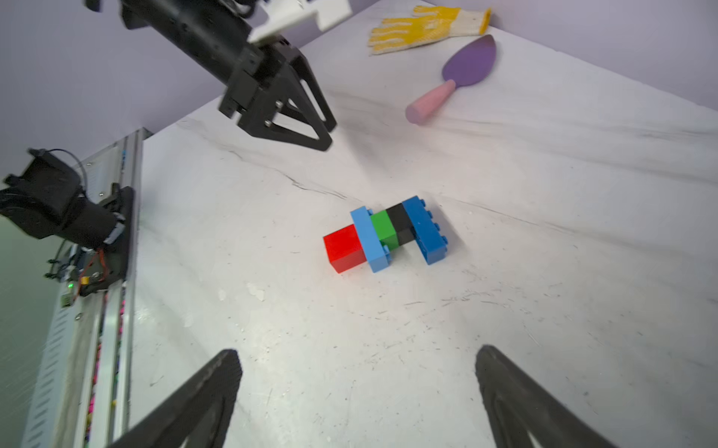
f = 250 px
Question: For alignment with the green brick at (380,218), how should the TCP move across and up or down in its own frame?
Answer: Right by 2.7 centimeters; down by 4.0 centimeters.

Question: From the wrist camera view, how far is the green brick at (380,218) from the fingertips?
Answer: 20.1 centimeters.

